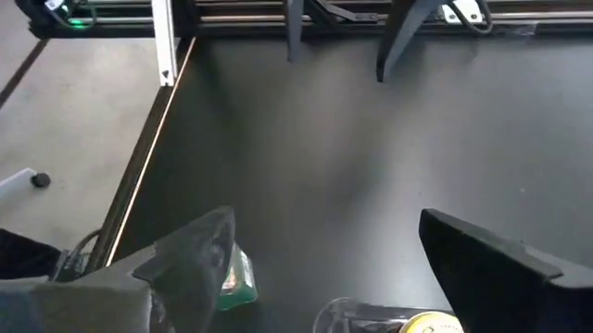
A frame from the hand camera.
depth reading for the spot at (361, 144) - 36.0 cm
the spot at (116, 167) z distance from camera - 135.5 cm
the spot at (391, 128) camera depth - 37.0 cm
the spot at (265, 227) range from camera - 31.5 cm
